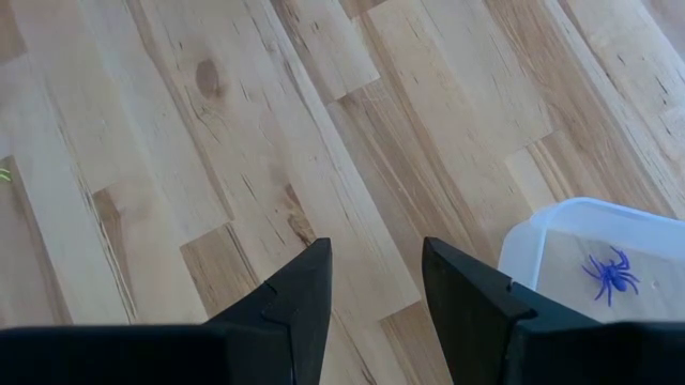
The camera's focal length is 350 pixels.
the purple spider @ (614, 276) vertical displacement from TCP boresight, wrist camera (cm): down: 6.7
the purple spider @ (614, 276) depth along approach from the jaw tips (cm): 8.4
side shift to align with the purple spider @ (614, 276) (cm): right: 15.2
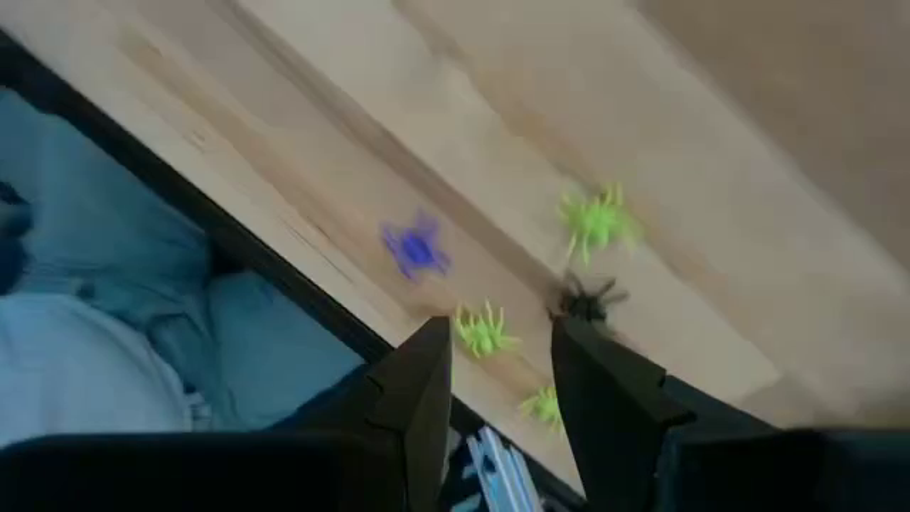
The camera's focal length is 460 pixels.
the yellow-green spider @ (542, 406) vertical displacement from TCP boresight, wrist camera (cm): down: 9.9
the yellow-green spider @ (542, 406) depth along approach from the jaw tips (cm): 9.8
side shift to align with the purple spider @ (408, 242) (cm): left: 3.6
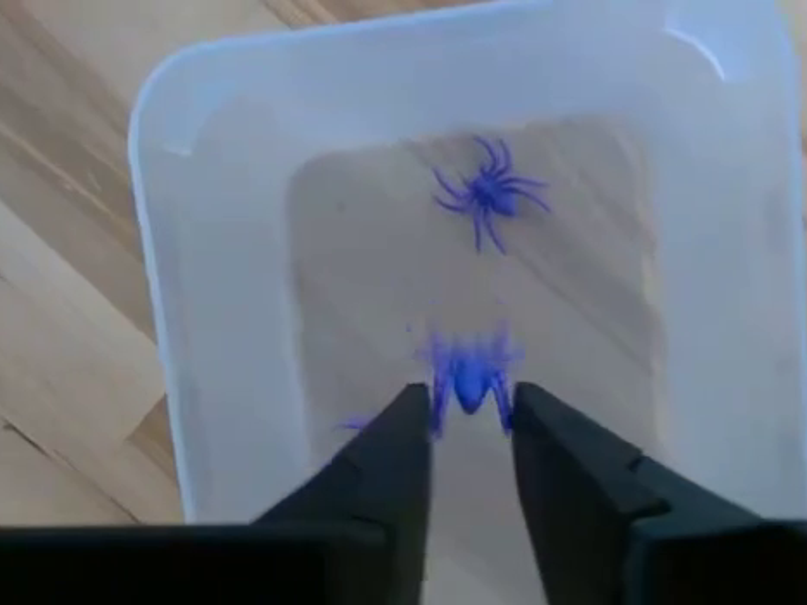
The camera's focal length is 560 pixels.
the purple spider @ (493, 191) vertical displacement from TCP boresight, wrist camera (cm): up: 3.0
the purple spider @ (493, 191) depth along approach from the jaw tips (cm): 7.6
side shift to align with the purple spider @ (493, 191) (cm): right: 0.9
